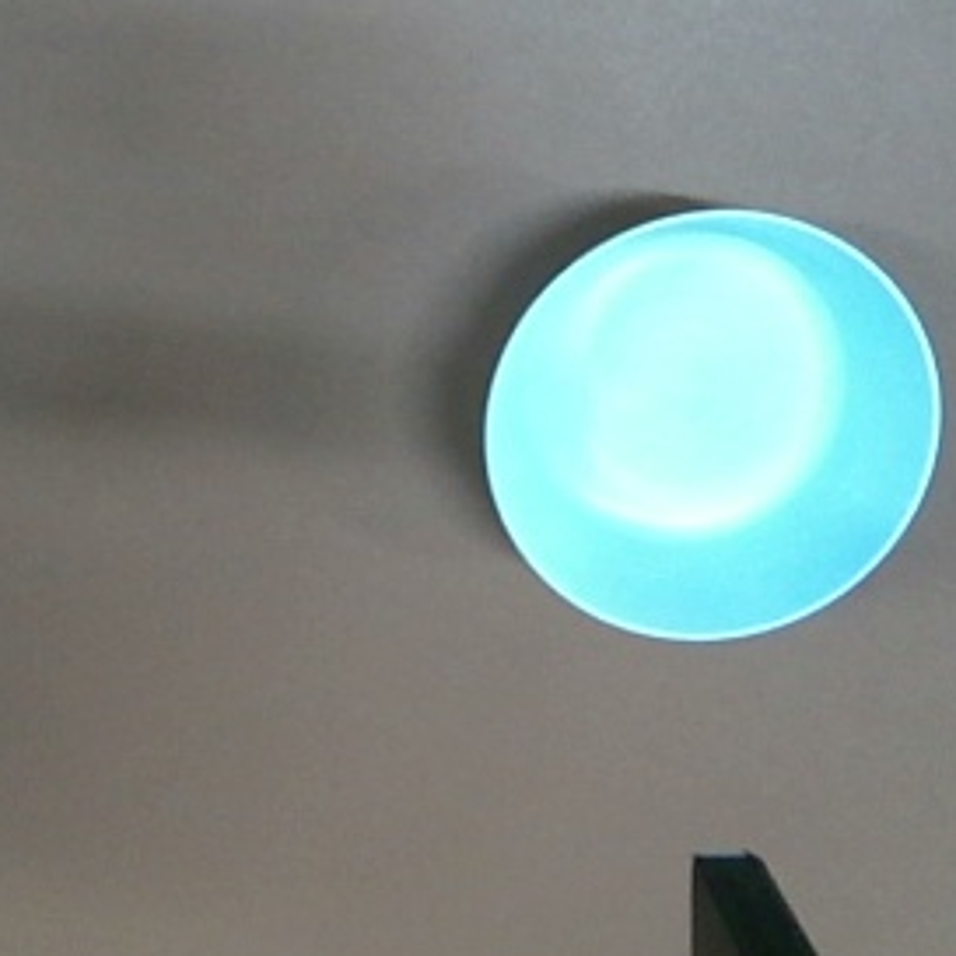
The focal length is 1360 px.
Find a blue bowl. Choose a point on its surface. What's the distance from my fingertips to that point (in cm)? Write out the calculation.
Where the fingertips would meet: pixel (294, 884), depth: about 16.4 cm
Blue bowl: pixel (712, 418), depth: about 38.9 cm
Ahead = object depth - fingertip depth = 38.9 - 16.4 = 22.5 cm
Right of the fingertips: about 10.5 cm
Down from the fingertips: about -5.2 cm
Distance = sqrt(ahead^2 + right^2 + down^2) = sqrt(22.5^2 + 10.5^2 + (-5.2)^2) = 25.4 cm
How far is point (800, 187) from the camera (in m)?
0.377
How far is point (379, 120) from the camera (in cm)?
37.5
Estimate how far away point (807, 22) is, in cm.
36.5
